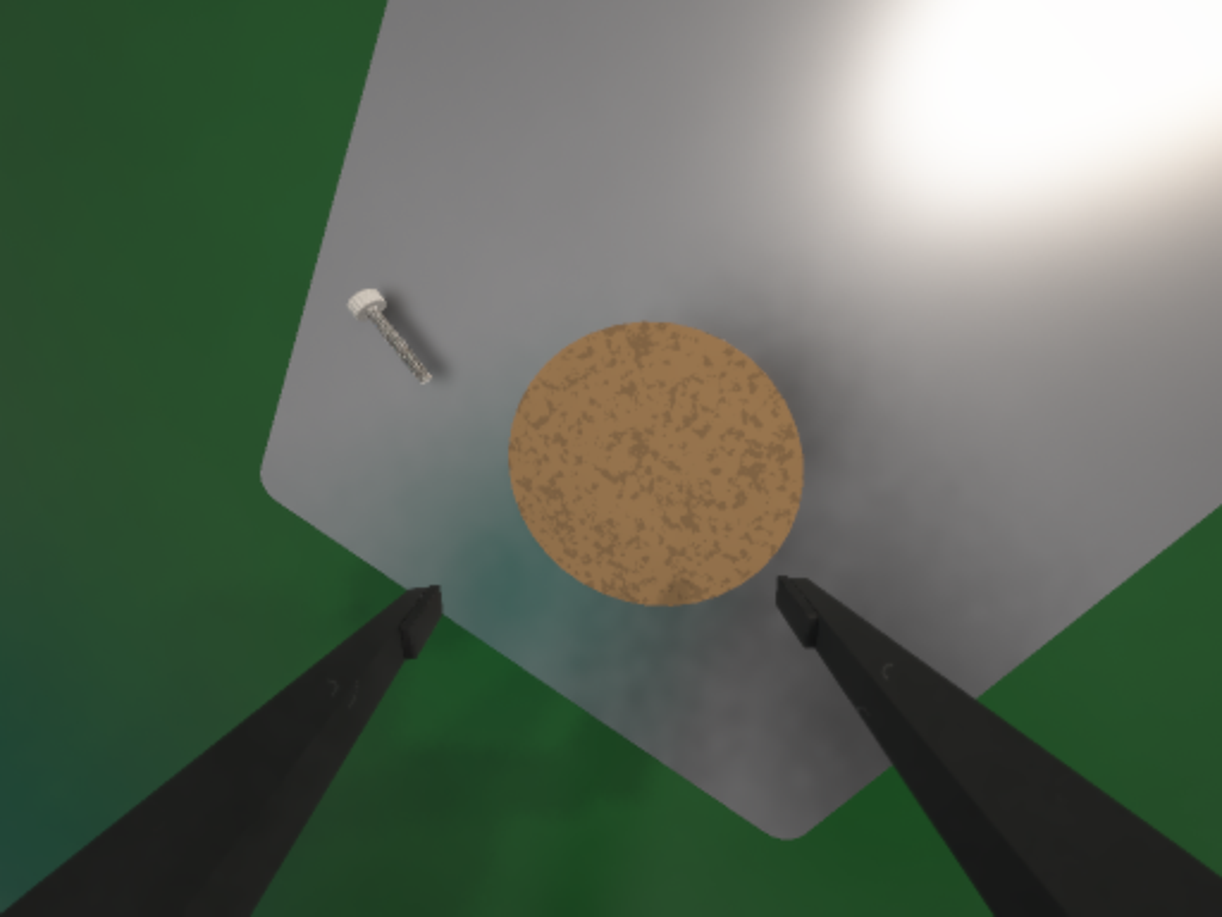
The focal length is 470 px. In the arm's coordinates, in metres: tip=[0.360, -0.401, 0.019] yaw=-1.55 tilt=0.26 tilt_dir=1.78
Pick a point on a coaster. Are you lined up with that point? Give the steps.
Coaster: pixel (655, 464)
Going straight down, the gripper lands at: (651, 499)
Offset right in the picture: about 0.001 m
Offset up in the picture: about 0.013 m
Picture right, in the arm's axes = (cos(yaw), sin(yaw)) = (cos(-1.55), sin(-1.55)) = (0.021, -1.000)
Picture up, in the arm's axes = (-sin(yaw), cos(yaw)) = (1.000, 0.021)
Move = offset right * picture right + offset up * picture up = 0.001 * (0.021, -1.000) + 0.013 * (1.000, 0.021) = (0.013, -0.001) m
Goal = tip + move = (0.360, -0.401) + (0.013, -0.001) = (0.373, -0.402) m
Length of the move = sqrt(0.013^2 + (-0.001)^2) = 0.013 m
Lined up (within 0.02 m)? 0.013 < 0.02, so yes
